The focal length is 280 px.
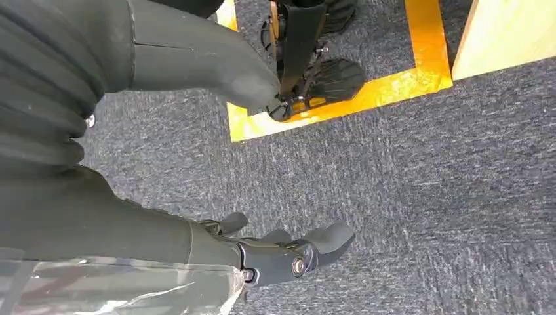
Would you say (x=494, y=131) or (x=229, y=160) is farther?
(x=229, y=160)

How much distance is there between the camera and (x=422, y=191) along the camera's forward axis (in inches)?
23.13

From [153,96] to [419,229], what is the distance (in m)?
0.87

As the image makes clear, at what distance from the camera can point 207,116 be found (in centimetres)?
83.8

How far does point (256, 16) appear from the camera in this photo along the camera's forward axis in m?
0.80

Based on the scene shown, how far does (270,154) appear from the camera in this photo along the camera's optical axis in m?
0.74

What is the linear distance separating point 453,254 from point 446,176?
0.15 metres

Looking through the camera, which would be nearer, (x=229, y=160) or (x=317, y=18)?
(x=317, y=18)

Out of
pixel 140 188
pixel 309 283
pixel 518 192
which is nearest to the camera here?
pixel 518 192

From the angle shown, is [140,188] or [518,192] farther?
[140,188]

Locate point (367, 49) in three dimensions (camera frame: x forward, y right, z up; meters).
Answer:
(0.653, 0.206, 0.254)

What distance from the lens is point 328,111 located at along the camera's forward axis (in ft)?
2.23

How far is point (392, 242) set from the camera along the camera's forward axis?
604mm

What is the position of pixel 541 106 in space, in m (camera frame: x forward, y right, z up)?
(0.517, 0.484, 0.097)

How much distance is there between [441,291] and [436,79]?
431 millimetres

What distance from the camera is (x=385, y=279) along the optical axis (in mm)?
605

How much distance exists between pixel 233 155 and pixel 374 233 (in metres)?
0.41

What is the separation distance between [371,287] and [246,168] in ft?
1.36

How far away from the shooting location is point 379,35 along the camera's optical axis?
2.114 feet

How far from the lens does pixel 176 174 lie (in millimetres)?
874

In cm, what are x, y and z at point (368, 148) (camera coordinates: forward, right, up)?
(63.7, 20.3, 2.4)

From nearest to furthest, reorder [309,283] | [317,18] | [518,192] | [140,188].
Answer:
[317,18] → [518,192] → [309,283] → [140,188]

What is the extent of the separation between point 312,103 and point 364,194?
248 mm
